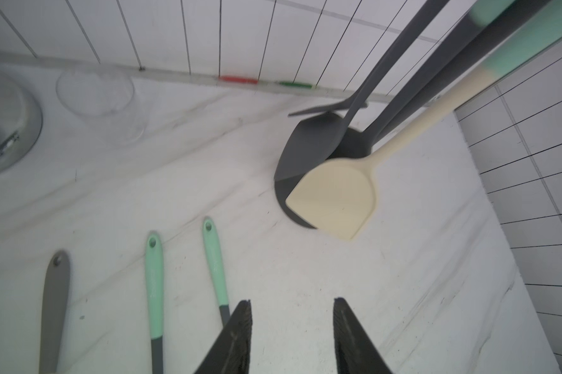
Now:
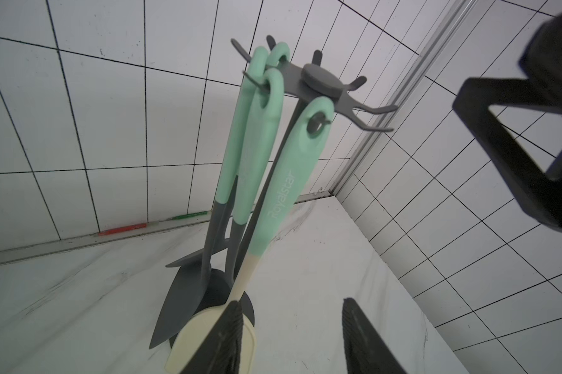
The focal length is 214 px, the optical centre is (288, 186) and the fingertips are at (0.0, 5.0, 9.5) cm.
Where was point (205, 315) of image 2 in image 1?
[339, 163]
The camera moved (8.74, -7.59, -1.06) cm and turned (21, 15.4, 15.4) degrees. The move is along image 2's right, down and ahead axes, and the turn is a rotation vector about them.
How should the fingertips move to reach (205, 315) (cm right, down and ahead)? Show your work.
Match in image 1: (339, 163)
Lens distortion: small
Without the rotation = (339, 163) rotated by (-21, -15.4, -15.4) degrees = (284, 237)
Parallax in x = 284 − 205 = 79 px
Pixels from centre = 284 − 288 = -4 px
Depth = (focal length × move right − pixels from centre × move ahead) / parallax = (214 × 8.74 − (-4) × (-1.06)) / 79 = (1870.36 − 4.24) / 79 = 1866.12 / 79 = 23.6 cm
Right of the camera ≈ -9.3 cm
Down from the camera ≈ 13.3 cm
Offset = (right, down, depth) − fingertips = (-9.3, 13.3, 23.6) − (0.0, 5.0, 9.5) = (-9.3, 8.3, 14.1) cm
Is that point where the fingertips would close? no
